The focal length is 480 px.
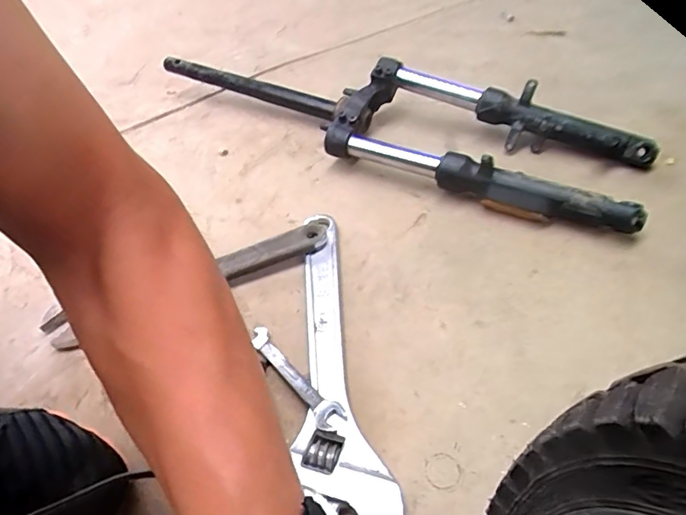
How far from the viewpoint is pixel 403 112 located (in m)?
0.703

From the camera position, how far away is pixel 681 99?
63.7 cm

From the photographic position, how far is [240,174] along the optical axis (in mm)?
646

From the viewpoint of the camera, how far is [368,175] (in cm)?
62.5

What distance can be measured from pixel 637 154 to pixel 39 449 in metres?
0.669

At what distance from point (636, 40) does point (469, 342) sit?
0.581 meters

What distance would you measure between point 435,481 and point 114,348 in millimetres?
260

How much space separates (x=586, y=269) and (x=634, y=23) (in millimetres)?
475

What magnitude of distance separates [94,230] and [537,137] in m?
0.559

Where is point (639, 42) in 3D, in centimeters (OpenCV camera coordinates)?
(44.2, -32.0, 72.0)

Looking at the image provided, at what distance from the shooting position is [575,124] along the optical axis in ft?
1.961

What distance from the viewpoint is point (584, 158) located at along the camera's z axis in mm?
610

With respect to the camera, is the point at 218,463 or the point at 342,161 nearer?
the point at 218,463

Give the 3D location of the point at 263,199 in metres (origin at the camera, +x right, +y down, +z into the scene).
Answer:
(-0.099, -0.073, 0.604)

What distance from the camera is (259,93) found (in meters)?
0.730

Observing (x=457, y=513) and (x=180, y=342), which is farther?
(x=457, y=513)

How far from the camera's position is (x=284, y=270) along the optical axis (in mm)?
522

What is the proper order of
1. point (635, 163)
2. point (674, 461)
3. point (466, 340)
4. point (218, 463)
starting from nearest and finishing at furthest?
point (674, 461) → point (218, 463) → point (466, 340) → point (635, 163)

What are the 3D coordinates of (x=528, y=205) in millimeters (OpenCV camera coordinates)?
(203, -57, 527)

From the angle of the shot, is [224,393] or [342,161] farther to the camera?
[342,161]

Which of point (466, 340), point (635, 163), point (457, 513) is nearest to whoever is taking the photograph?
point (457, 513)

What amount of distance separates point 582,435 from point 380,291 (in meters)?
0.361

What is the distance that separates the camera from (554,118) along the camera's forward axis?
0.595 m
